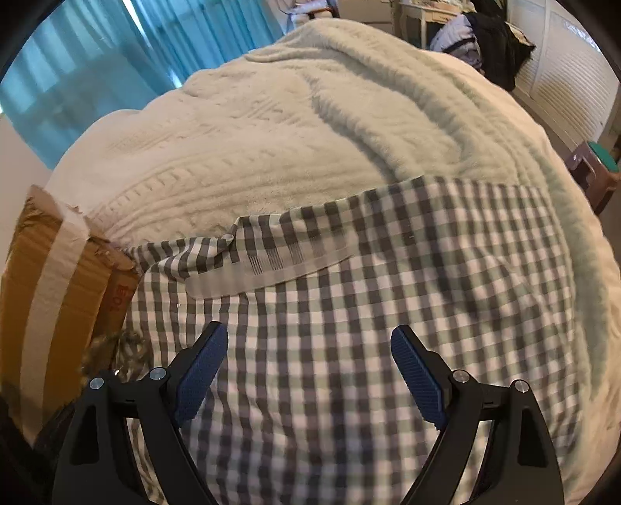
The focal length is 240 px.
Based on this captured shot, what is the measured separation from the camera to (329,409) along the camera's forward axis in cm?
14.8

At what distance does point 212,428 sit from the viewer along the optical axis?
0.142 m

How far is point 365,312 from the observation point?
169 millimetres

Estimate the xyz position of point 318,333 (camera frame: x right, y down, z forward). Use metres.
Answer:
(0.007, 0.052, 0.169)

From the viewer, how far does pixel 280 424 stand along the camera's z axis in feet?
0.486

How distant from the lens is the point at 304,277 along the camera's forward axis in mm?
191

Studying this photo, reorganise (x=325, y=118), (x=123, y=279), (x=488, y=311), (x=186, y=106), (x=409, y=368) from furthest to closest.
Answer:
(x=186, y=106), (x=325, y=118), (x=123, y=279), (x=488, y=311), (x=409, y=368)

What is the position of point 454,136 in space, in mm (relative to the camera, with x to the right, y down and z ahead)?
(146, -125, 183)

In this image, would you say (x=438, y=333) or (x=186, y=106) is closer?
(x=438, y=333)

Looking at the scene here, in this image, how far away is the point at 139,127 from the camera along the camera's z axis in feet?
1.286

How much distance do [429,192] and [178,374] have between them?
181 mm

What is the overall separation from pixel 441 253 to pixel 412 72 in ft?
0.952

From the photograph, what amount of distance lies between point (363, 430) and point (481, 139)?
297 millimetres

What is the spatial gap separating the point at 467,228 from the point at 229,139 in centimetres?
28.2

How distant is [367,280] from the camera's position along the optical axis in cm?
17.8

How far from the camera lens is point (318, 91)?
259 millimetres

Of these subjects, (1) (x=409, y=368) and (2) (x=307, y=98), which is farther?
(2) (x=307, y=98)

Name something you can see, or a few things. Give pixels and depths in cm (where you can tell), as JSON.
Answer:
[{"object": "checked cloth", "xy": [369, 330], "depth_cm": 16.2}, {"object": "cream knitted blanket", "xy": [291, 128], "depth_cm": 24.5}, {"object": "stool", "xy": [594, 171]}]
